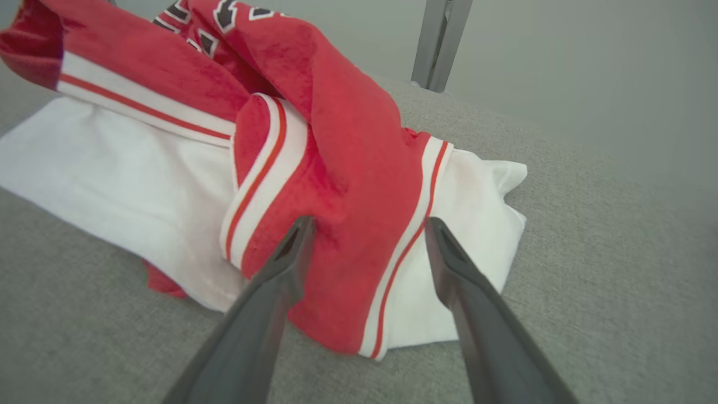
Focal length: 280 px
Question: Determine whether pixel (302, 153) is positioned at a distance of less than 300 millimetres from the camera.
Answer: Yes.

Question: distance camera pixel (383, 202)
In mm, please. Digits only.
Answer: 112

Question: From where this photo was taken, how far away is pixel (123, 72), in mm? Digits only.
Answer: 122

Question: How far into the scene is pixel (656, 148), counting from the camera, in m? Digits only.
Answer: 0.482

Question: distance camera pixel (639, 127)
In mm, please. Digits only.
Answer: 473

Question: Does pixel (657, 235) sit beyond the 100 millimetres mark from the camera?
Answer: Yes.

